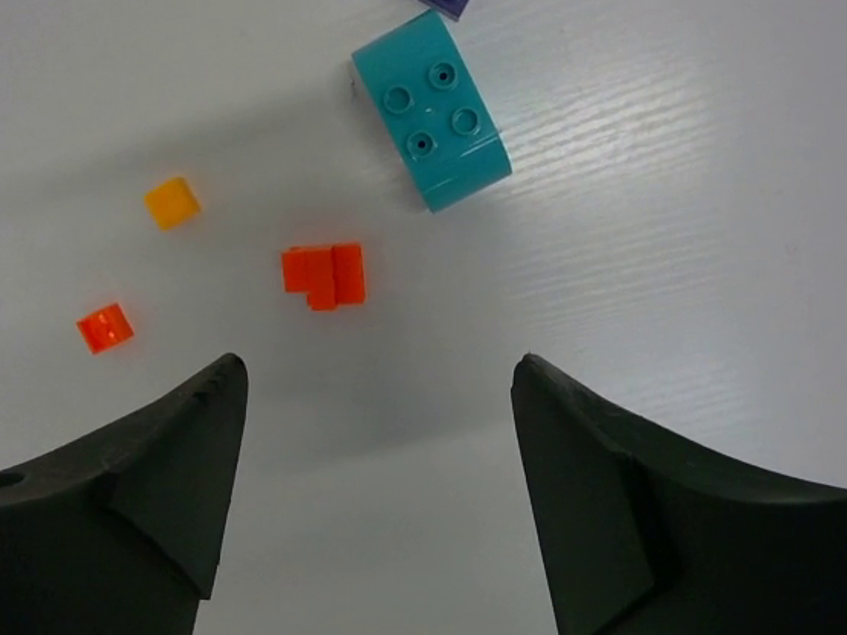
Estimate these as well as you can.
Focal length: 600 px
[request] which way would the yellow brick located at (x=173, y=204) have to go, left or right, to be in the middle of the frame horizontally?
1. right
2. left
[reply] 1
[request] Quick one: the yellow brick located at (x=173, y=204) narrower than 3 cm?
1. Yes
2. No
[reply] 1
